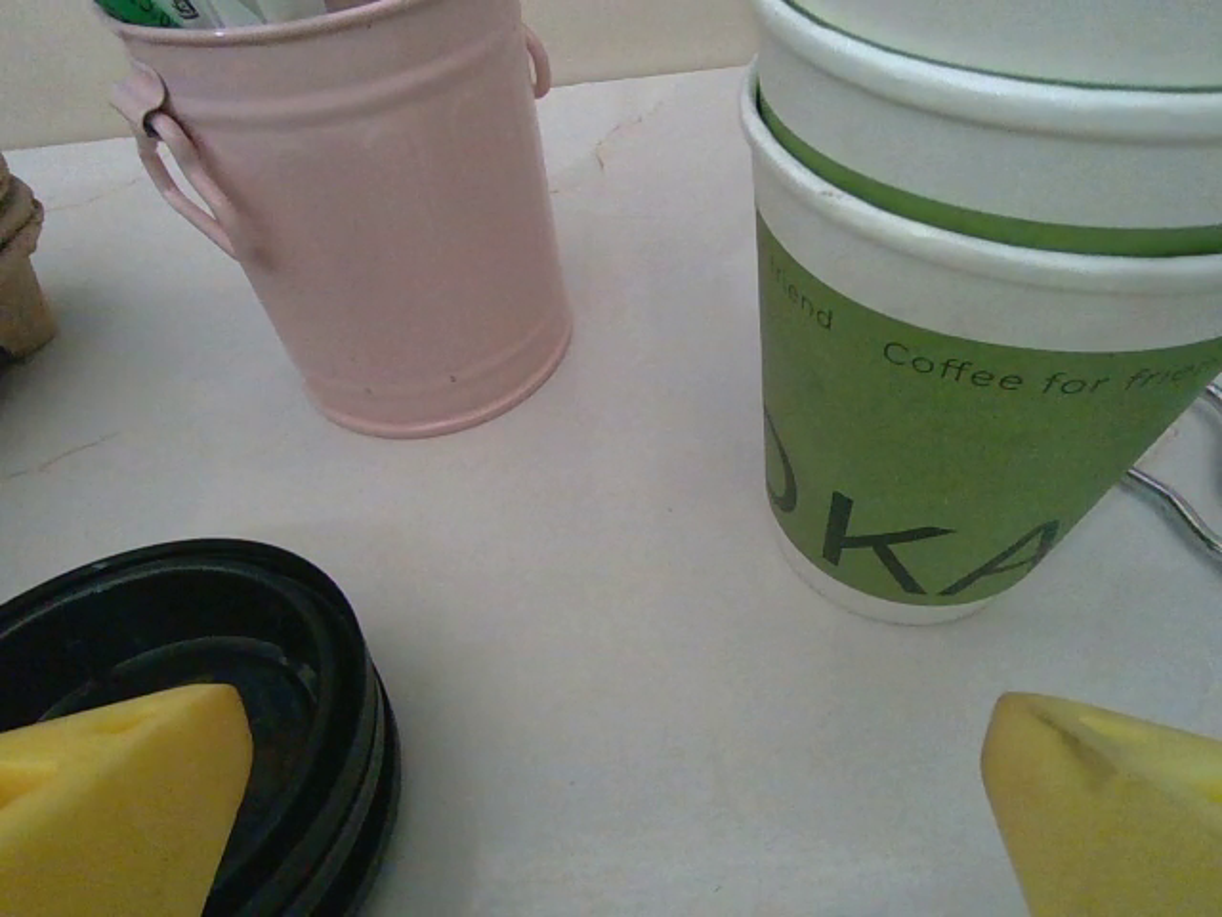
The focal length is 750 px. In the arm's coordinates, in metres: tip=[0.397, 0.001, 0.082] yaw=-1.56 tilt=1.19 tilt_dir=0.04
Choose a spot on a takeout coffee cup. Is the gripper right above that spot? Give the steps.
Takeout coffee cup: pixel (974, 365)
Going straight down, the gripper lands at: (643, 863)
Gap right in the picture ≈ 0.050 m
Gap up in the picture ≈ 0.040 m
Picture right, in the arm's axes = (cos(yaw), sin(yaw)) = (cos(-1.56), sin(-1.56)) = (0.011, -1.000)
Picture up, in the arm's axes = (-sin(yaw), cos(yaw)) = (1.000, 0.011)
Move = gap right * picture right + gap up * picture up = 0.050 * (0.011, -1.000) + 0.040 * (1.000, 0.011) = (0.041, -0.050) m
Goal = tip + move = (0.397, 0.001) + (0.041, -0.050) = (0.438, -0.049) m
Distance to move = sqrt(0.041^2 + (-0.050)^2) = 0.065 m
Lined up (within 0.02 m)? 0.065 >= 0.02, so no
